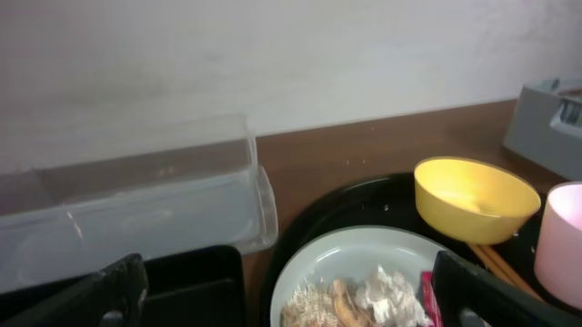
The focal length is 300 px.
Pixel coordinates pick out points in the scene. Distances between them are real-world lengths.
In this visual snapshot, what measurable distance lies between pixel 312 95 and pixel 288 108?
55 mm

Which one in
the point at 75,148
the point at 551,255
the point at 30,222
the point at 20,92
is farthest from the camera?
the point at 75,148

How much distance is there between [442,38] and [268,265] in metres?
0.566

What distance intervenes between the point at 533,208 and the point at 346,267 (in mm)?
189

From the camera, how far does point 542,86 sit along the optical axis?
1.480 ft

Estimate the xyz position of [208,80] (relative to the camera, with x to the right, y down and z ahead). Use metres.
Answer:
(-0.159, -0.161, 0.563)

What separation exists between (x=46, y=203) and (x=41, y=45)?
269 mm

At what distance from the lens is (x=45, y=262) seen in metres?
0.336

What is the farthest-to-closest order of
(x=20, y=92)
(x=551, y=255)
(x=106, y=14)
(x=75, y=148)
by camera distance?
(x=75, y=148), (x=20, y=92), (x=106, y=14), (x=551, y=255)

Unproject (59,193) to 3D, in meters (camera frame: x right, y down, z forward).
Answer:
(-0.387, 0.048, 0.487)

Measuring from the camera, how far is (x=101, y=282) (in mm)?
74

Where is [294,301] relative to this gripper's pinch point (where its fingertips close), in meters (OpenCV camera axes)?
(0.003, 0.088, 0.166)

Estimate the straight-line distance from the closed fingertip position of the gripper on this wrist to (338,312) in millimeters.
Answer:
182

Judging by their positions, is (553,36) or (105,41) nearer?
(105,41)

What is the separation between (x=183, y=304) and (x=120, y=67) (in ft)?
1.465

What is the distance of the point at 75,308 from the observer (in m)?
0.065

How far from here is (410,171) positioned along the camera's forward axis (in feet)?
1.498

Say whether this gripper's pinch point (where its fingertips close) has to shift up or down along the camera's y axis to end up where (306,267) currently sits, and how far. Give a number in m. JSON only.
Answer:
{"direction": "down", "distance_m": 0.071}

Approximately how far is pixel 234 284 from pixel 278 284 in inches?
2.06

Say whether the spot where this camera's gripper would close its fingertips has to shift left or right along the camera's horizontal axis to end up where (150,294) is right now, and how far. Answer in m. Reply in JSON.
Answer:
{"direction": "left", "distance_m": 0.142}

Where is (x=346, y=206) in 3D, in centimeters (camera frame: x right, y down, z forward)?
(7.1, 5.5, 38.7)

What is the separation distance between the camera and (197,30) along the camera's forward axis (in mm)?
521

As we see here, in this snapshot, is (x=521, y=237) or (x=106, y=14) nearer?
(x=521, y=237)

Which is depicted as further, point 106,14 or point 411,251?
point 106,14

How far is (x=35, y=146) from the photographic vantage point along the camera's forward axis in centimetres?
57.2

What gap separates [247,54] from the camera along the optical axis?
1.810 feet

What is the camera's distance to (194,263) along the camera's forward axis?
29.2 centimetres
